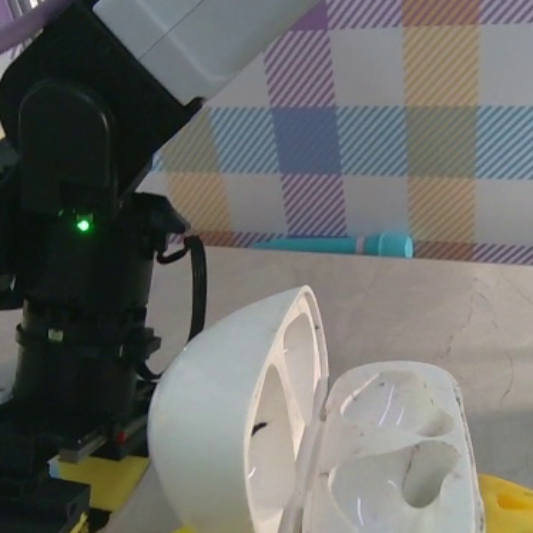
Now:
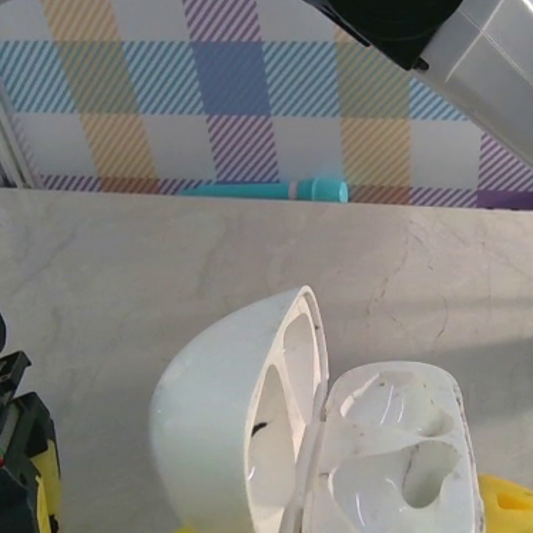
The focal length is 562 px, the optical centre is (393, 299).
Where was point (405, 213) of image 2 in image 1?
[469, 269]
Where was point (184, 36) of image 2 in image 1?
[265, 103]
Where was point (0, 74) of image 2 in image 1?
hidden
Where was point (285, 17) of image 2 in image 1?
[359, 85]
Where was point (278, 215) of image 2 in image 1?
[346, 270]
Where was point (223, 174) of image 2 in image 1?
[293, 229]
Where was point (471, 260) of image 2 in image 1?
out of view
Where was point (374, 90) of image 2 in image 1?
[441, 151]
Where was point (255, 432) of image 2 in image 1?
on the gripper
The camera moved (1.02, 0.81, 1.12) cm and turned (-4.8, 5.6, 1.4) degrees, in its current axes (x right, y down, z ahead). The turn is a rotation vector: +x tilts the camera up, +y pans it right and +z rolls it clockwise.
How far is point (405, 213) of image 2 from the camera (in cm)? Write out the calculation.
Match in image 1: (469, 269)
Lens distortion: small
With the camera's turn undone = (469, 269) rotated by (4.8, -5.6, -1.4) degrees = (413, 221)
Parallax in x = 413 - 405 = 8 px, too small to triangulate
Depth by eye ~ 63.9 cm
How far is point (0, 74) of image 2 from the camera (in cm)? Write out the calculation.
Match in image 1: hidden, so can't triangulate
Depth by eye ~ 71.3 cm
